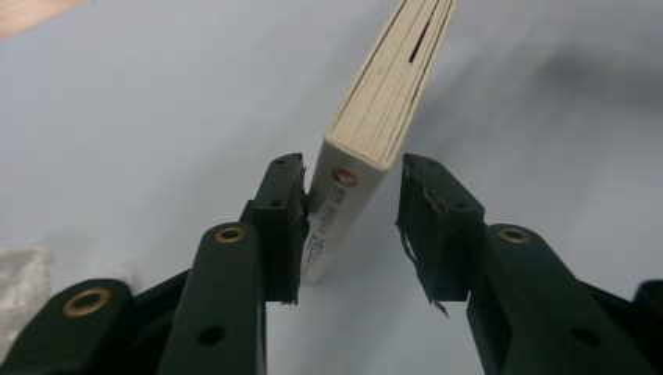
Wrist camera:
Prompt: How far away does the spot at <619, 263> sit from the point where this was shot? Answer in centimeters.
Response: ~20.1 centimeters

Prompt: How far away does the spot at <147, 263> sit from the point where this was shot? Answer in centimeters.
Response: ~18.9 centimeters

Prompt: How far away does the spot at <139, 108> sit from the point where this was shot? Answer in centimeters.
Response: ~24.4 centimeters

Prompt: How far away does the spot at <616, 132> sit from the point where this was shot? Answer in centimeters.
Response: ~25.2 centimeters

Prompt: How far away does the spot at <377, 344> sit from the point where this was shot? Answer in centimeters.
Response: ~17.4 centimeters

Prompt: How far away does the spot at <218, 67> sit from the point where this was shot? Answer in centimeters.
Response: ~26.8 centimeters

